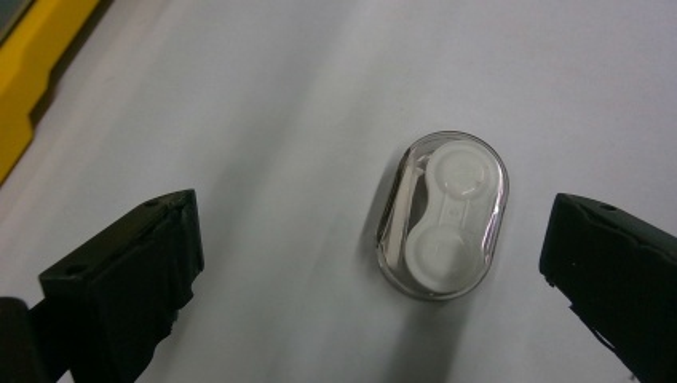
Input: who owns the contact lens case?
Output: Can't tell from the photo who it belongs to.
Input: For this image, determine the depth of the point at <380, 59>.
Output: The distance from the camera to the point at <380, 59> is 165 millimetres.
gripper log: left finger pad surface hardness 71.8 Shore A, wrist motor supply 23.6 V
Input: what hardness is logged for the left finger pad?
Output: It's logged as 71.8 Shore A.
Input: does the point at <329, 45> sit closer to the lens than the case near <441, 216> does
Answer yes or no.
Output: no
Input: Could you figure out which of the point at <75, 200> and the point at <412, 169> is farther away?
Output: Looking at the point at <75, 200> and the point at <412, 169>, the one further back is the point at <75, 200>.
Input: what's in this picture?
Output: A clear oval case holding a white two-well contact lens holder sits on a pale surface between two black gripper fingers, with part of something yellow at the top left.
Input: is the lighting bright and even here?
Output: No, it's fairly dim and uneven, with soft shadows and darker areas on the surface.
